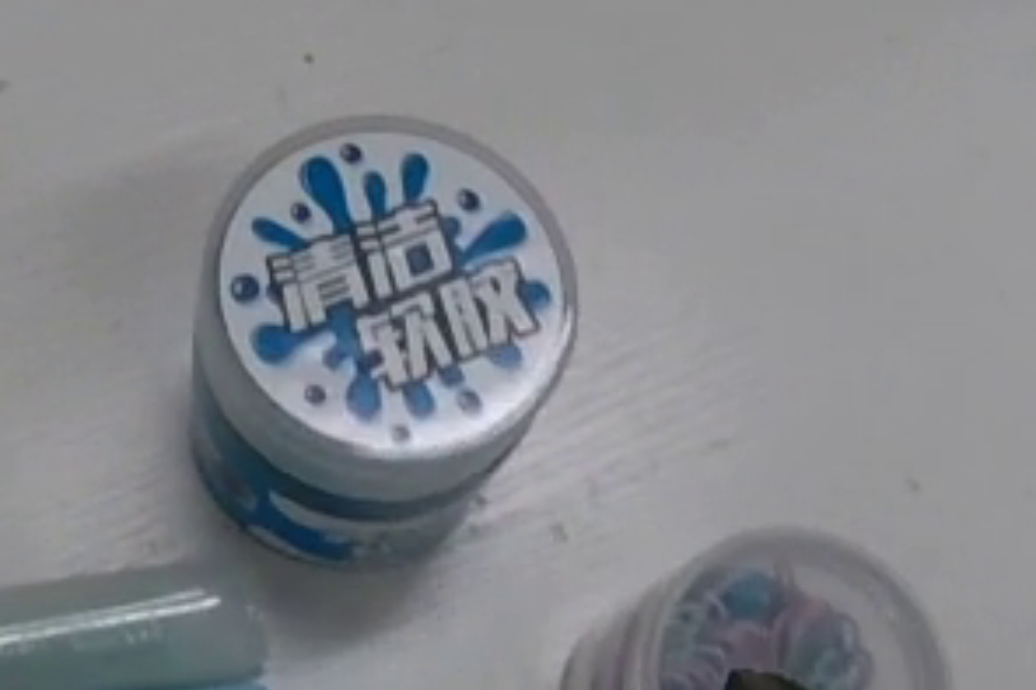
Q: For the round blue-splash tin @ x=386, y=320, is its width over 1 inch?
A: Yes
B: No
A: A
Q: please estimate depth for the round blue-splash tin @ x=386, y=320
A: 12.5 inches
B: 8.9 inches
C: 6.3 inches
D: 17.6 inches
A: B
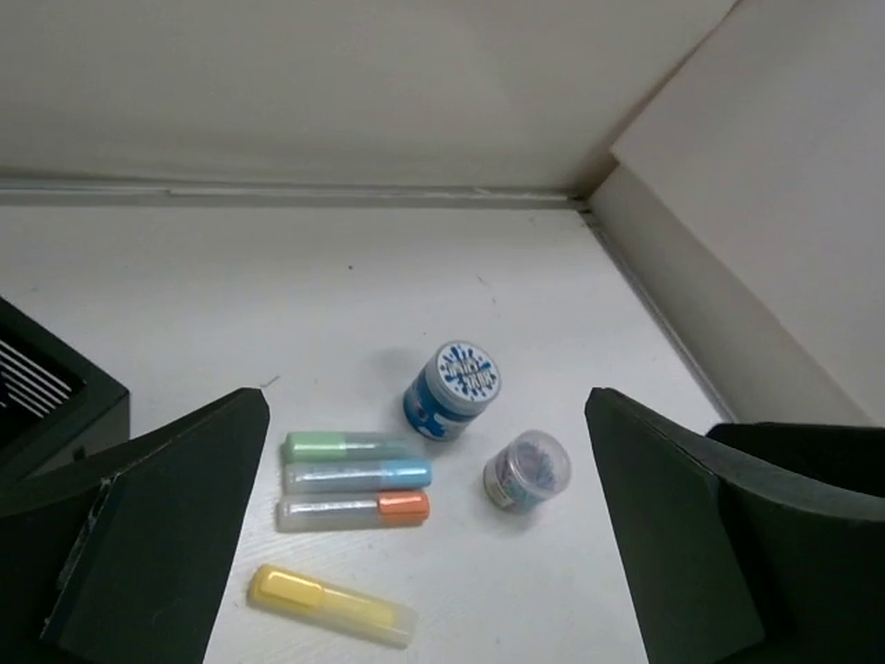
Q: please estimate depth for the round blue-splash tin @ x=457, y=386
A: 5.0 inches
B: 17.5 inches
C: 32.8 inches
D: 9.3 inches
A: B
